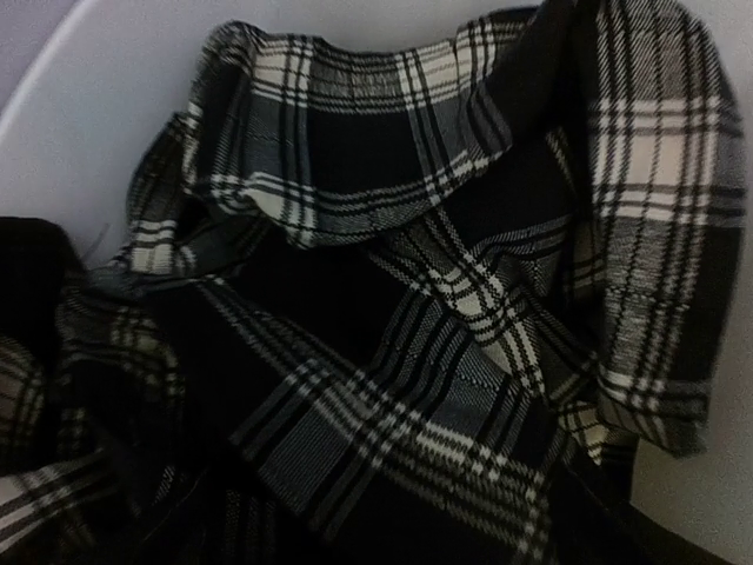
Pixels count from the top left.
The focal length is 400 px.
In this picture, the plaid cloth near <490, 199> is left of the gripper or right? Right
How much reach is still needed along the approach axis to get level with the plaid cloth near <490, 199>? Give it in cm. 6.6 cm
To aim straight at the plaid cloth near <490, 199>, how far up or down in the end effector's frame should the gripper travel? Give it in cm. Up by 6.1 cm
